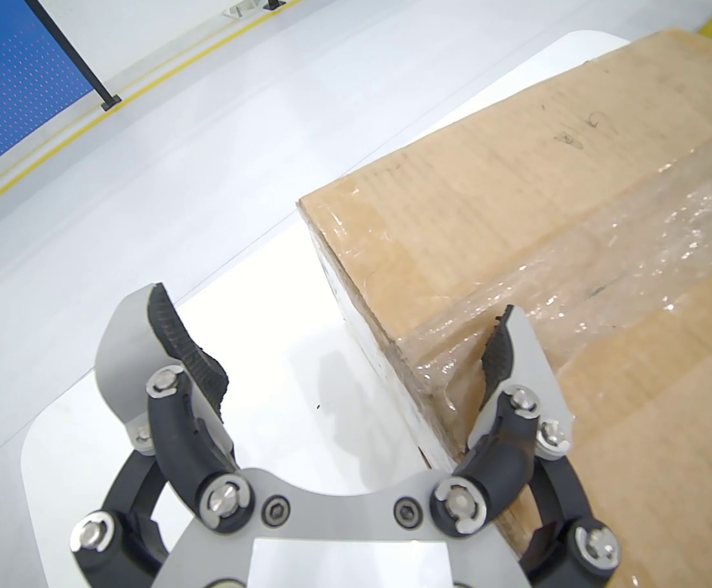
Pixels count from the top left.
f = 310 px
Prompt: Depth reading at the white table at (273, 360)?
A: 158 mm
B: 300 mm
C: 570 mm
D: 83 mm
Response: B

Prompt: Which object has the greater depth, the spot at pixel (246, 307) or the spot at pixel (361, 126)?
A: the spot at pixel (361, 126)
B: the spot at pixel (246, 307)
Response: A

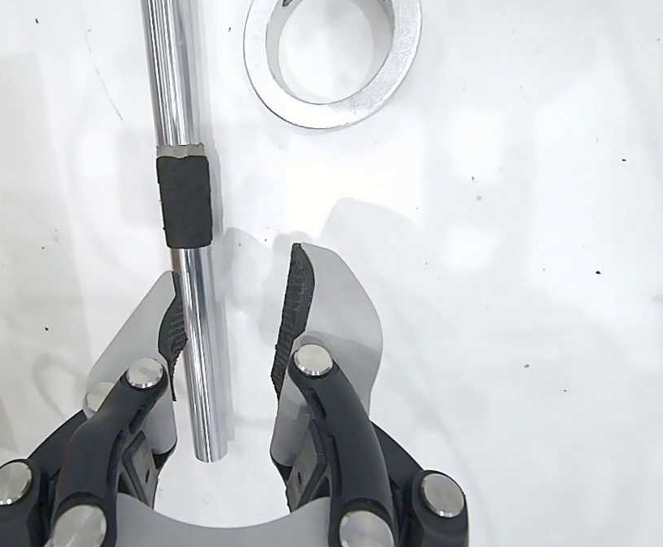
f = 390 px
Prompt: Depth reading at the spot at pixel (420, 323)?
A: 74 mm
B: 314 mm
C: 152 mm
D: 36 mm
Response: C

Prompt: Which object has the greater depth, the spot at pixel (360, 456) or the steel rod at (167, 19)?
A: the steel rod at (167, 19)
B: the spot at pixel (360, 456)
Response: A

